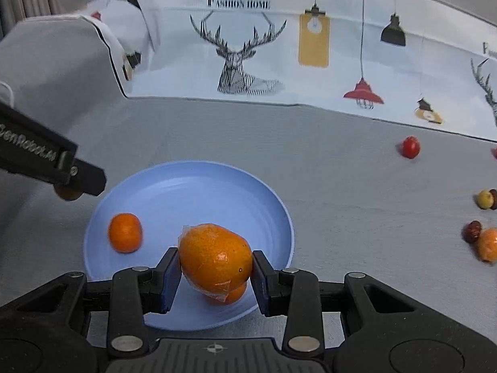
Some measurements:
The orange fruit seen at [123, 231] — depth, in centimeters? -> About 26.5 cm from the camera.
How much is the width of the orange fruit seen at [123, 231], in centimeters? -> Maybe 3.3 cm.
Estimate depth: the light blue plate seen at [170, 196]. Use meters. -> 0.327 m, roughly.
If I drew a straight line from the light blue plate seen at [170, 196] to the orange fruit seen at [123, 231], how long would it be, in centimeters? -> Around 7.7 cm, point to point.
